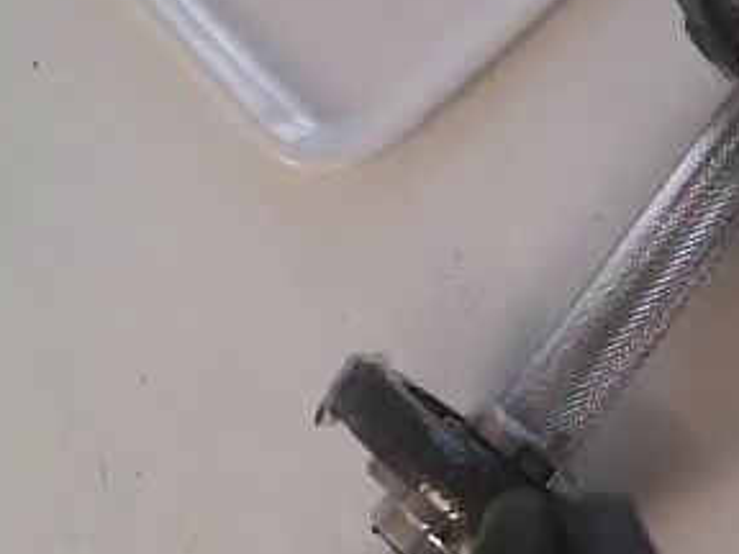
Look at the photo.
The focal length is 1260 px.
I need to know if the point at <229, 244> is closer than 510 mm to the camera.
Yes
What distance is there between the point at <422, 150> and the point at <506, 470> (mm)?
133 mm
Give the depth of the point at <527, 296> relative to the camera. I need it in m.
0.373 m
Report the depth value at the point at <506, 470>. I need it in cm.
29.1 cm
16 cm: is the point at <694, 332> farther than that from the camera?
Yes
